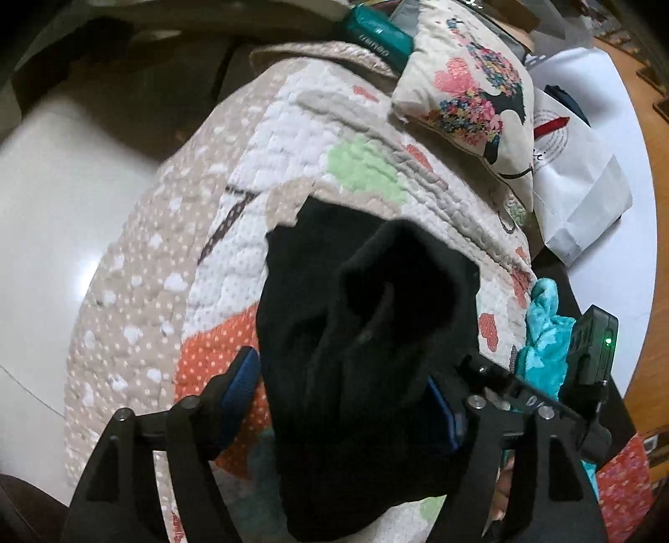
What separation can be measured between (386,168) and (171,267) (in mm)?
226

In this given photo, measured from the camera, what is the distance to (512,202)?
525 mm

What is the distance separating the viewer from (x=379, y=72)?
33.0 cm

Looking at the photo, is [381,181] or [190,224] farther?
[381,181]

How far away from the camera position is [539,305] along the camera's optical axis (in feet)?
1.309

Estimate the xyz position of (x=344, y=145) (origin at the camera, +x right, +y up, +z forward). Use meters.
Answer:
(0.011, 0.133, 0.228)

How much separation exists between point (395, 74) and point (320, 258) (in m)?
0.419

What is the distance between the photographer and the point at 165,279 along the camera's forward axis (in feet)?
0.418

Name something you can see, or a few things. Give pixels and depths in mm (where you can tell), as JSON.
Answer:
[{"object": "patterned pillow", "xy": [473, 96], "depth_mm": 264}, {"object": "white paper bag", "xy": [581, 184]}, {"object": "green light", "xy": [608, 341]}, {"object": "black pants", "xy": [360, 293]}]

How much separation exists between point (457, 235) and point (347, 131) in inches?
7.58

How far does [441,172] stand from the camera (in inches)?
13.30

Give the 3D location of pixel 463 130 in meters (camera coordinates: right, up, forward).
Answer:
(0.191, 0.222, 0.296)

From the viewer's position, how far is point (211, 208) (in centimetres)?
15.1

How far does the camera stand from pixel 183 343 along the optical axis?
118mm

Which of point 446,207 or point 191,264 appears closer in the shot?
point 191,264

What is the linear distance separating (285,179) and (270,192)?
0.73 inches

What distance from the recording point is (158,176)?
0.174 m

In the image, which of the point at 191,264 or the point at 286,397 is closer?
the point at 286,397
